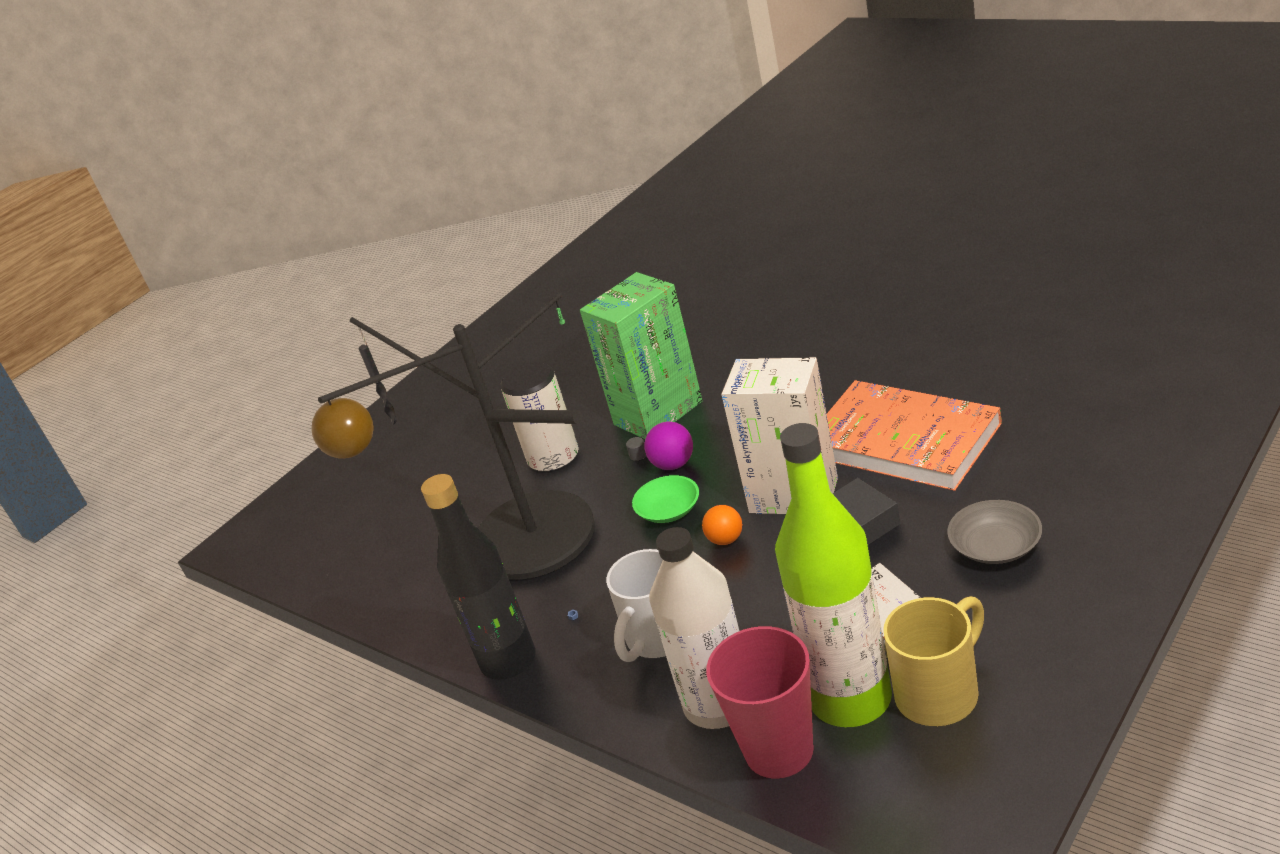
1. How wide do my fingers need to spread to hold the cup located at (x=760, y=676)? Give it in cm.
8
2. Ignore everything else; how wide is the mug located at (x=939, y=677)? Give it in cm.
7
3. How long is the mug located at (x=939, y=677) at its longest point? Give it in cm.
11
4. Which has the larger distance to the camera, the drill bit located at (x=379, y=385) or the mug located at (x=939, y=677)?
drill bit
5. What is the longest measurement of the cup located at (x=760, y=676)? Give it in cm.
13
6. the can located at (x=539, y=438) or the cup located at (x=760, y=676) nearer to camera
cup
